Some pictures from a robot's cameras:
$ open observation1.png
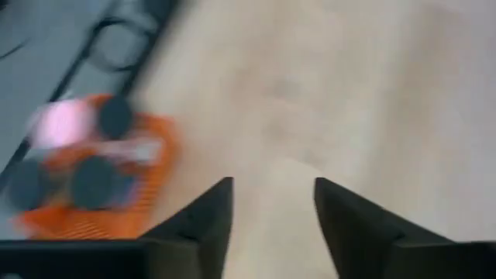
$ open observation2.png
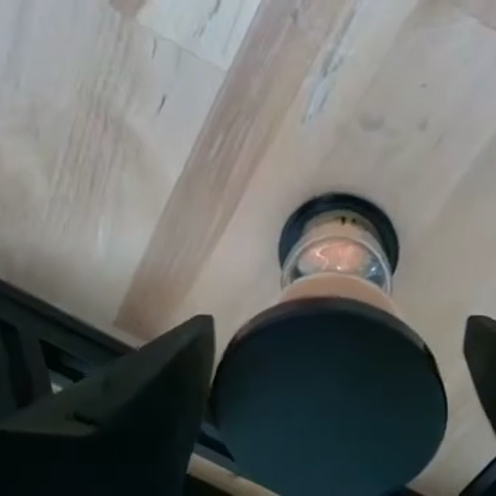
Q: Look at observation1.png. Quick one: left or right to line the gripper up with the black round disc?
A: left
